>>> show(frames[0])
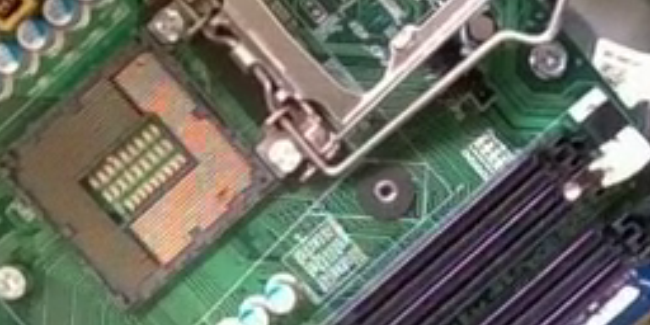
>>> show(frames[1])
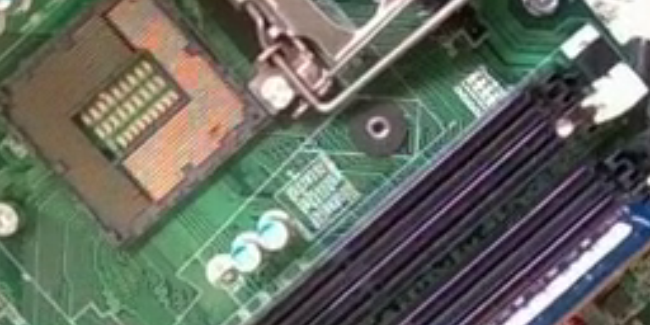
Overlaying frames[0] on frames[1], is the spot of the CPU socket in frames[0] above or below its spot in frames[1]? Below
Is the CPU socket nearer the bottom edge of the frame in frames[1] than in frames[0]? No
